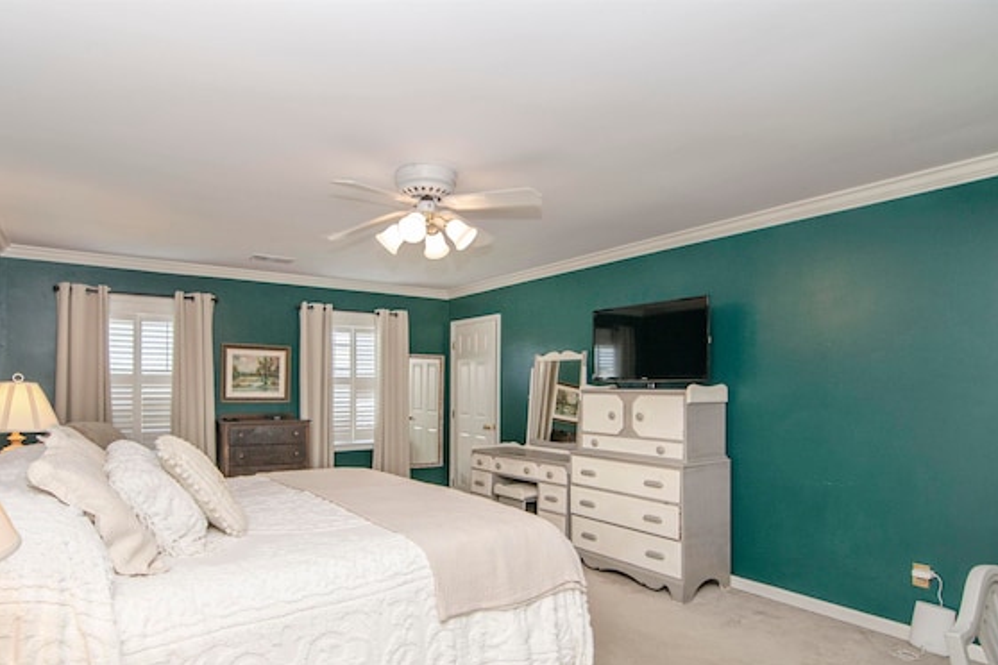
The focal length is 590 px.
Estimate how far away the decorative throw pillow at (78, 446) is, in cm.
242.3
